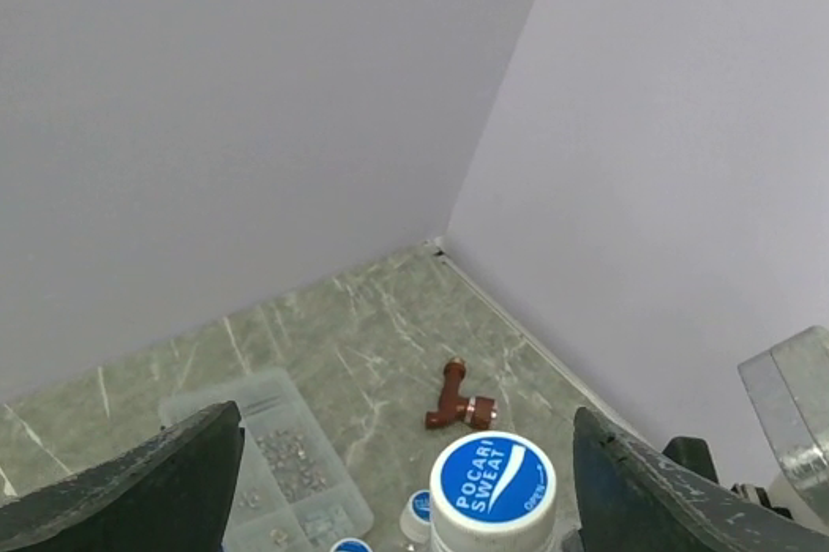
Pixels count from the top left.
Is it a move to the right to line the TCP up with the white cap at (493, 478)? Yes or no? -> Yes
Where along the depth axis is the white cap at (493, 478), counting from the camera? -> 15.5 cm.
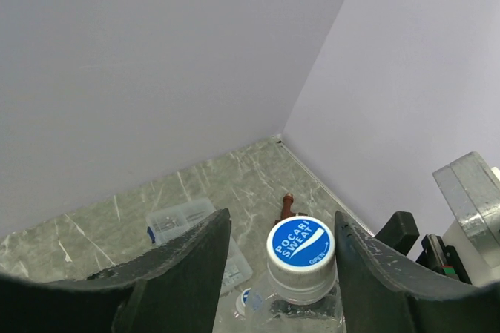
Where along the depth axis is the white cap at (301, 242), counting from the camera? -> 13.6 cm.
